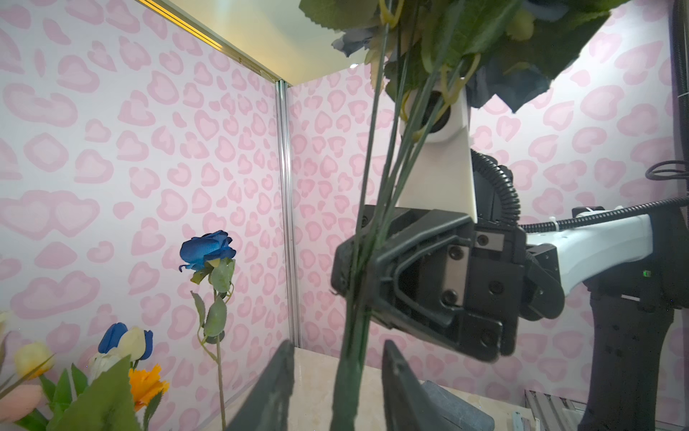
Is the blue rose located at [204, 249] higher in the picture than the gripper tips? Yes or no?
yes

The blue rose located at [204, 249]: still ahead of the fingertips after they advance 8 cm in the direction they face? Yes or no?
yes

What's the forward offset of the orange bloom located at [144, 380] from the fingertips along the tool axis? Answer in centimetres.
~6.9 cm

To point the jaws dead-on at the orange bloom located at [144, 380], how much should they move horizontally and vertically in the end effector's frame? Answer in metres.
0.166 m left, then 0.129 m down

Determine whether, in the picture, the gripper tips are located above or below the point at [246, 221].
below

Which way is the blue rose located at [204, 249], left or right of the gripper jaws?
left

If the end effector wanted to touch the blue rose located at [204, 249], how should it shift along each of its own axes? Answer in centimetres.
16.7 cm left, then 9.0 cm down, then 20.4 cm forward

